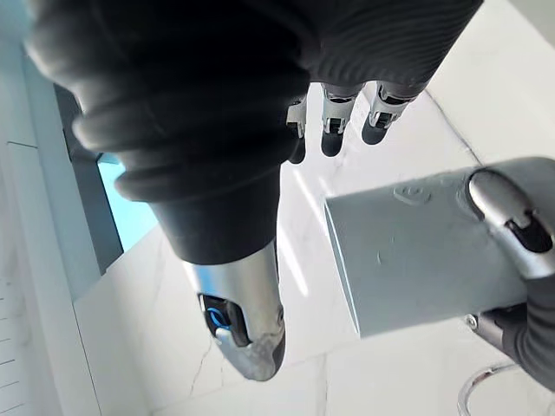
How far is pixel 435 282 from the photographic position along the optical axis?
0.304 feet

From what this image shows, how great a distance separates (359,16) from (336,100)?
100 millimetres

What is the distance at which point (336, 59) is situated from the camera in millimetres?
87

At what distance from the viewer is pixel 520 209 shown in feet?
0.24

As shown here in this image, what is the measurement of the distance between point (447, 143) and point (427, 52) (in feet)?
1.70

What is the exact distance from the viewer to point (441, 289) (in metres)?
0.09

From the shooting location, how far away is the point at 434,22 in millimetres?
72

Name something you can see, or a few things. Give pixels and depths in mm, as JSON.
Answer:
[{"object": "cup", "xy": [415, 250], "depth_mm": 92}]

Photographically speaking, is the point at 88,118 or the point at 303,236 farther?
the point at 303,236

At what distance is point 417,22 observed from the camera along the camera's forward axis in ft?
0.23

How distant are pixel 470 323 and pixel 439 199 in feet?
0.17

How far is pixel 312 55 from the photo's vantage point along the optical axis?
0.07 metres

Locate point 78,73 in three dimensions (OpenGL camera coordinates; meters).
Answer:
(-0.033, 0.025, -0.045)

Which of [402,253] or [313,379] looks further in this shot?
[313,379]

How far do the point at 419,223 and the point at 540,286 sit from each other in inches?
1.40

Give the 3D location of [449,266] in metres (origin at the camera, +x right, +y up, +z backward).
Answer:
(0.061, -0.016, -0.090)

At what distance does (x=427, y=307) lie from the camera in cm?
9.6

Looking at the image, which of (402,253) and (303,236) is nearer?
(402,253)
